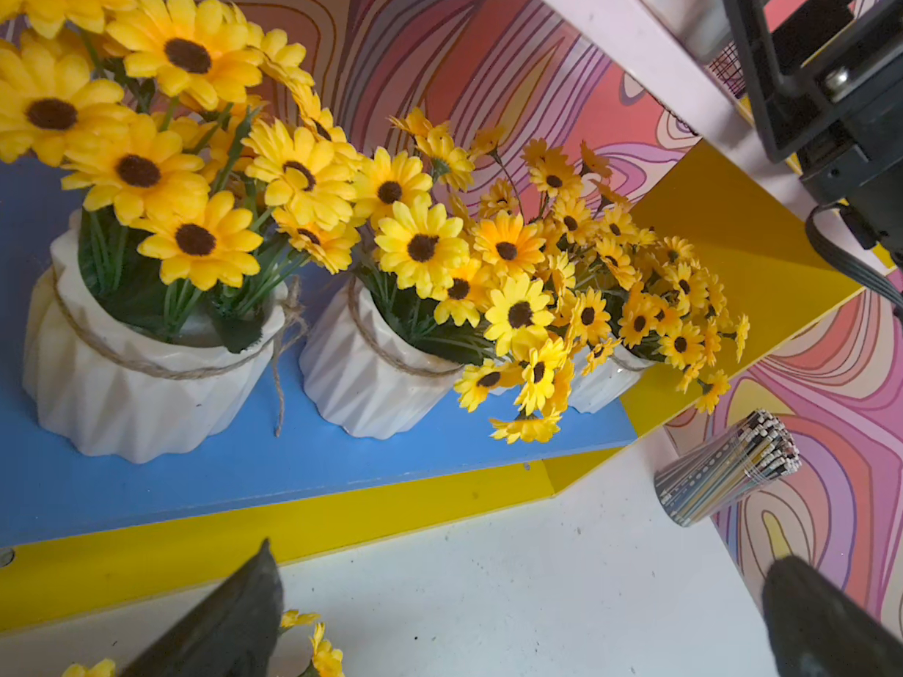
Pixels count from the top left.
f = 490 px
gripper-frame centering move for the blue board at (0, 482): 0.20 m to the left, then 0.06 m down
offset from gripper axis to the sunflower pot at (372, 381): 0.08 m to the left, then 0.07 m down
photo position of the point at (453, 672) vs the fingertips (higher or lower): lower
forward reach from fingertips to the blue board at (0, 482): 0.08 m
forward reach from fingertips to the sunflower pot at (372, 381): 0.16 m
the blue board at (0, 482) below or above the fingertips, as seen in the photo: above
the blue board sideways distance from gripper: 0.20 m to the left
